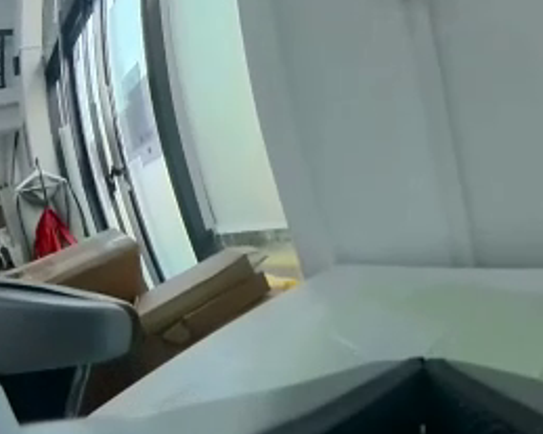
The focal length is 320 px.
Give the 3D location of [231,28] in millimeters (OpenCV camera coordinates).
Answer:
(-203, -715, 1199)

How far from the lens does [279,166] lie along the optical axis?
64.8 cm

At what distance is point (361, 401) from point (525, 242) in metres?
0.436

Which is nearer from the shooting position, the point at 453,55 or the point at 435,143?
the point at 453,55

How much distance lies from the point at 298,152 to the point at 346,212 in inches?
5.83

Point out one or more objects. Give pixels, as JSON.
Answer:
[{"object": "folder", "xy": [476, 305]}]

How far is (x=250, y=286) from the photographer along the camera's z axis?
708mm

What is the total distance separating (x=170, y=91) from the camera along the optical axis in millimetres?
1577

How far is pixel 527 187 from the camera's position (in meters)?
0.333

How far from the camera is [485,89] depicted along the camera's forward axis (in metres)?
0.342

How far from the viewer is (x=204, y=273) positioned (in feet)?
2.388

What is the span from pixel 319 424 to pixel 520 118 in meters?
0.437

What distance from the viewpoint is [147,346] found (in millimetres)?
649

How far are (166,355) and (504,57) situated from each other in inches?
30.70

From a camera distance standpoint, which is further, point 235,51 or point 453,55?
point 235,51

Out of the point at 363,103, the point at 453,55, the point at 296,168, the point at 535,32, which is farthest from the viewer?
the point at 296,168

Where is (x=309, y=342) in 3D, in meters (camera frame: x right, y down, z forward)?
(0.040, 0.163, 0.409)

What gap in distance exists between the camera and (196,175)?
5.299 ft
